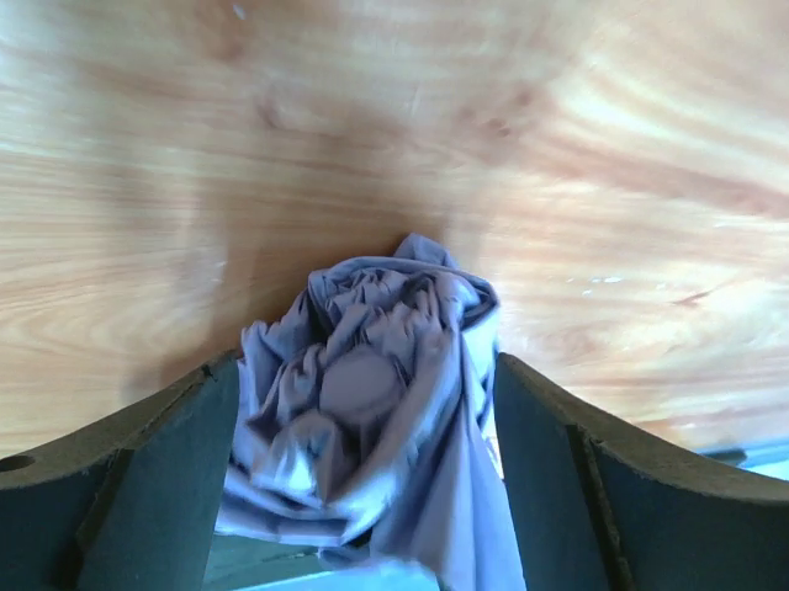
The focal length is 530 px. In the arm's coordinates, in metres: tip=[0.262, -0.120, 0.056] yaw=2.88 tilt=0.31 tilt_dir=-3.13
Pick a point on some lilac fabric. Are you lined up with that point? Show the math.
Lilac fabric: pixel (359, 450)
Where the gripper would land: (327, 260)
Error right in the image ~ -0.005 m (measured in the arm's xy plane; from this camera angle, the point appears right of the landing spot)
Error up in the image ~ -0.028 m
Image right, in the arm's axes = (cos(yaw), sin(yaw)) = (cos(2.88), sin(2.88)) = (-0.966, 0.259)
Image up, in the arm's axes = (-sin(yaw), cos(yaw)) = (-0.259, -0.966)
Move = error right * image right + error up * image up = -0.005 * (-0.966, 0.259) + (-0.028) * (-0.259, -0.966) = (0.012, 0.026) m
Goal = tip + move = (0.262, -0.120) + (0.012, 0.026) = (0.274, -0.094) m
Length of the move = sqrt(0.012**2 + 0.026**2) = 0.029 m
Lined up (within 0.02 m)? 0.029 >= 0.02, so no
